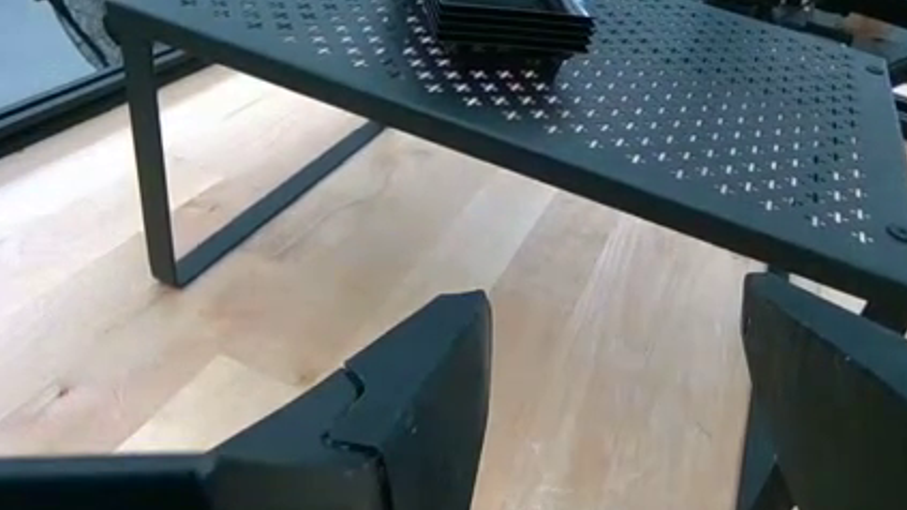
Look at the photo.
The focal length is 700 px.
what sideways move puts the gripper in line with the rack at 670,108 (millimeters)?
right: 42
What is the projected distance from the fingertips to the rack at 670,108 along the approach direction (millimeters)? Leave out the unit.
190
